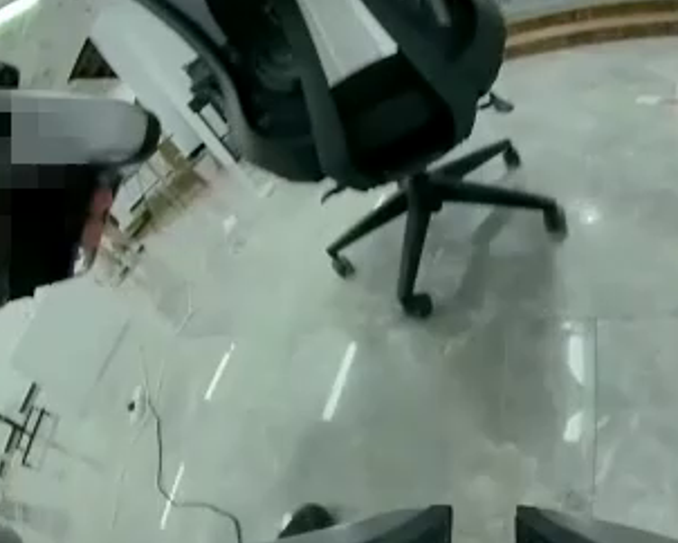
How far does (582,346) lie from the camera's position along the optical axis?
46.9 cm

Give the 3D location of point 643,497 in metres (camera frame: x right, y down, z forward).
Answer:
(0.382, 0.299, 0.258)

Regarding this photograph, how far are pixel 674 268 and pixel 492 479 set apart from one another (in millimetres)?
540

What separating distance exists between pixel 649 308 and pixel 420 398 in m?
0.475

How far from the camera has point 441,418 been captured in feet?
1.826

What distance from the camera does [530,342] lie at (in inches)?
21.35

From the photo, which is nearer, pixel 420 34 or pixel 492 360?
pixel 420 34

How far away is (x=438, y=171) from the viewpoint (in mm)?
862

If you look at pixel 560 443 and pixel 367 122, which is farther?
pixel 367 122

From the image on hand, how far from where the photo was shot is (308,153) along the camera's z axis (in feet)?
1.920

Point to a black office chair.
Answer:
(367,45)

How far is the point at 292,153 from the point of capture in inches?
23.21

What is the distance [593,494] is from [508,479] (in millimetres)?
135

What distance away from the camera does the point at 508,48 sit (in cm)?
186.3

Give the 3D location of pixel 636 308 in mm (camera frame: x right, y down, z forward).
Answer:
(515, 45, 443)

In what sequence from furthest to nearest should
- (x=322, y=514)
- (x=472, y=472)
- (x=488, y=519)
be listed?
(x=322, y=514) > (x=472, y=472) > (x=488, y=519)

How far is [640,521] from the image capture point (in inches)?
9.45

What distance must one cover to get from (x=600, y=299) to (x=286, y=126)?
2.082 feet
